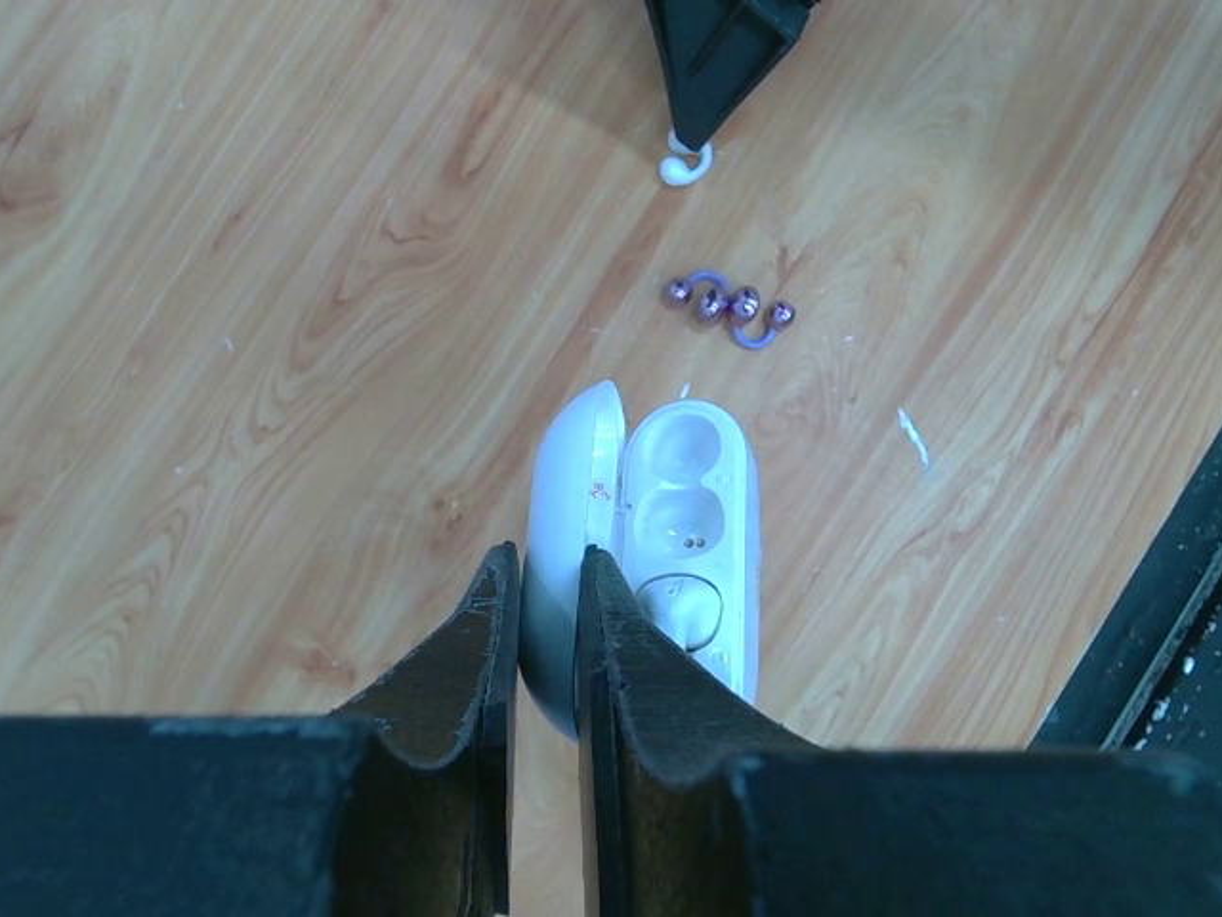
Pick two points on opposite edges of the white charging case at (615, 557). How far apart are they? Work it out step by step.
Physical size ≈ 4.3 cm
Opposite edges: (526, 555), (759, 562)
Size in the image = √((759 − 526)² + (562 − 555)²) = 233 px
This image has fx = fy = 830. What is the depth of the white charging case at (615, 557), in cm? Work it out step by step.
Depth = focal length × physical size ÷ size in the image = 830 × 4.3 ÷ 233 = 15.3 cm
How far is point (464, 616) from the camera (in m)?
0.11
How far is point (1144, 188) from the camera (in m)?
0.38
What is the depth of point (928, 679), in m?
0.37
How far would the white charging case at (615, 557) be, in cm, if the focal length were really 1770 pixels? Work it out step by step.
Depth = focal length × physical size ÷ size in the image = 1770 × 4.3 ÷ 233 = 32.7 cm
